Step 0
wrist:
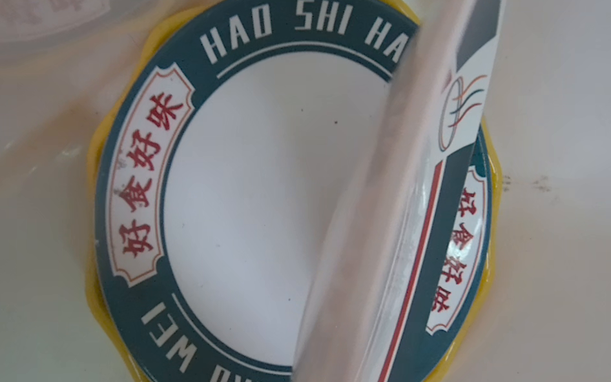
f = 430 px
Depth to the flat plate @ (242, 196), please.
18.0 centimetres

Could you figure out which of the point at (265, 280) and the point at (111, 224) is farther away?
The point at (265, 280)

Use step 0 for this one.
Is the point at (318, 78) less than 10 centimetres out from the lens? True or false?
False

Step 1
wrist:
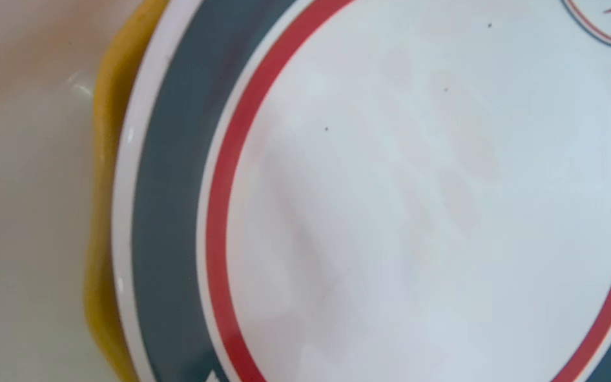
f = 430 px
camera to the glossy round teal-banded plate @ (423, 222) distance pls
12.9 centimetres

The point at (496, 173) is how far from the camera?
13.5 centimetres

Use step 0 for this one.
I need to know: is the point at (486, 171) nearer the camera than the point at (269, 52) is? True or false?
False

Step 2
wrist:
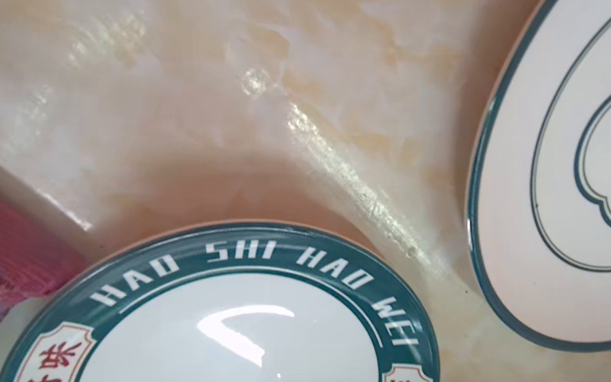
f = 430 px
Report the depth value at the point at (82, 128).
13.5 centimetres

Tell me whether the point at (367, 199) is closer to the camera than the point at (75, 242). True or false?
False

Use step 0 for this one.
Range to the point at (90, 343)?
18.1 centimetres

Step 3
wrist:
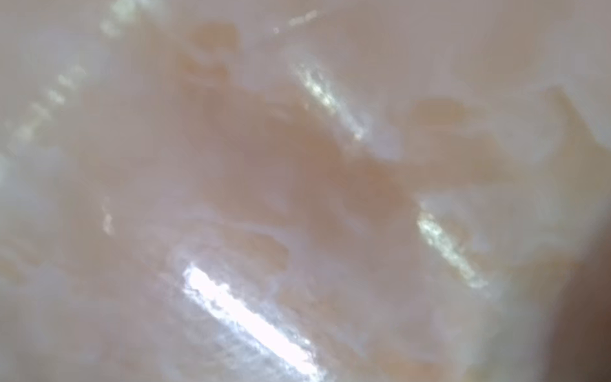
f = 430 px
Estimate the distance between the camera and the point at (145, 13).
6.2 centimetres

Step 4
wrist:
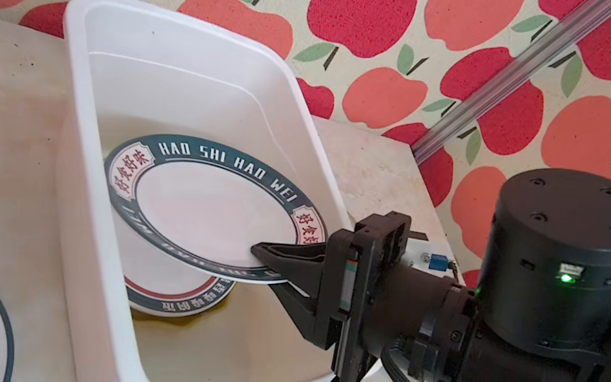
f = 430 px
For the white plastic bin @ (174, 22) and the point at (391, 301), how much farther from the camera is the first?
15.3 centimetres

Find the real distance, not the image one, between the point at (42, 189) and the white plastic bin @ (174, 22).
20.7 centimetres

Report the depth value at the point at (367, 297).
24.9 centimetres

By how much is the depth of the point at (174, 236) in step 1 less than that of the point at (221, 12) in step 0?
7.1 centimetres

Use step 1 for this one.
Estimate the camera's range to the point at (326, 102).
11.4 centimetres

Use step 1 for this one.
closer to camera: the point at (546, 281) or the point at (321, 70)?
The point at (321, 70)

